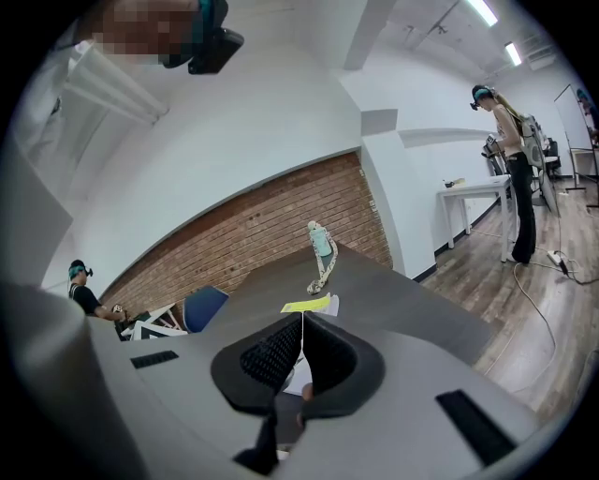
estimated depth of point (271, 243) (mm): 1327
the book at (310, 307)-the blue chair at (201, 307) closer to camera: book
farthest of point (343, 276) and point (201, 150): point (201, 150)
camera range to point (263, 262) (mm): 1345
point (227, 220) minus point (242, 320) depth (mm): 763
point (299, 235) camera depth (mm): 1332
